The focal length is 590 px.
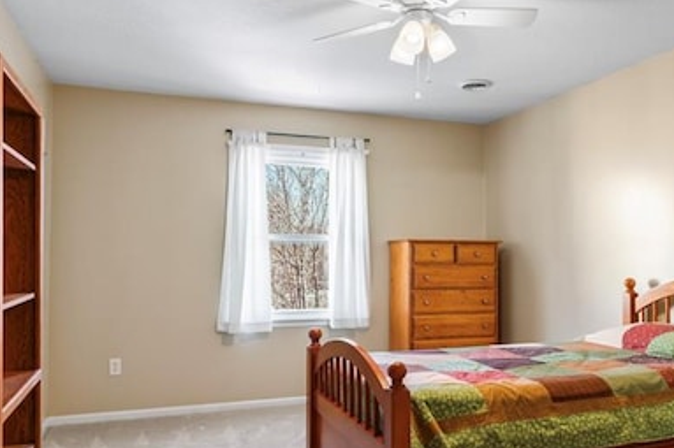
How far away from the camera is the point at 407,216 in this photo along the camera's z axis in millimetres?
5435

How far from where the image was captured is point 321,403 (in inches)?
116

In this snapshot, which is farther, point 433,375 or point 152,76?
point 152,76

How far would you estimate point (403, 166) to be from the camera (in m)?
5.45

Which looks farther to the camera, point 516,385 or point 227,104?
point 227,104

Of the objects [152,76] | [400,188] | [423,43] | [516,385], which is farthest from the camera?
[400,188]

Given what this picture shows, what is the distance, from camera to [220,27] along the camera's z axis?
3.40m

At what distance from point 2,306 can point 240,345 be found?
10.2ft

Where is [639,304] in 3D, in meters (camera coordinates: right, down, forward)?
(1.95, 0.52, 3.59)

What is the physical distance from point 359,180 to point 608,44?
7.75 feet

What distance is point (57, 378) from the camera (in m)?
4.55

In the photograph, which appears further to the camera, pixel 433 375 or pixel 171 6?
pixel 171 6

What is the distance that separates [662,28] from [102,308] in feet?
14.0

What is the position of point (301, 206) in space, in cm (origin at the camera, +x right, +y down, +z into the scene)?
(-30, -15, 525)

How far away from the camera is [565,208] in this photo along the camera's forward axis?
14.7 feet

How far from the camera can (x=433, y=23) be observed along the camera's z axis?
2.79m

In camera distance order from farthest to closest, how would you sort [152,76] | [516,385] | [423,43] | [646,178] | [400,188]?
1. [400,188]
2. [152,76]
3. [646,178]
4. [423,43]
5. [516,385]

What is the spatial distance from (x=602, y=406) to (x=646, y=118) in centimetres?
224

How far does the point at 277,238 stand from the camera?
202 inches

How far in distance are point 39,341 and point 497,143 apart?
422 cm

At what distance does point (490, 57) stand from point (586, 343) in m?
1.90

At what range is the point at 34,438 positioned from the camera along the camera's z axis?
8.04 ft

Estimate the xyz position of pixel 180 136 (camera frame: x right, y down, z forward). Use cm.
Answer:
(-124, -70, 492)
